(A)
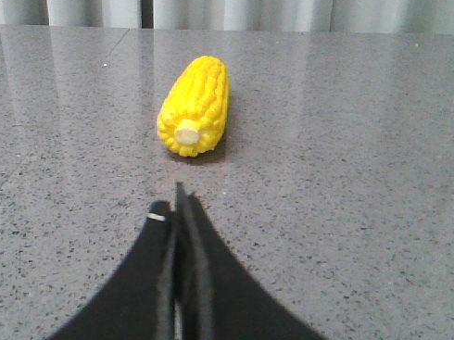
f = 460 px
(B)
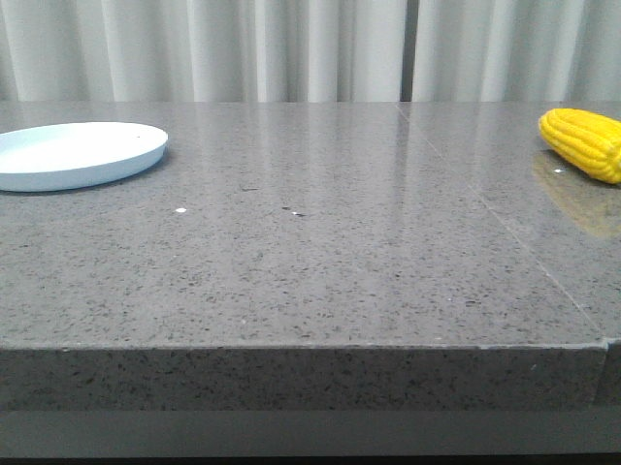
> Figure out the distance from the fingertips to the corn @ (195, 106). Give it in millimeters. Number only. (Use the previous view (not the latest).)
213
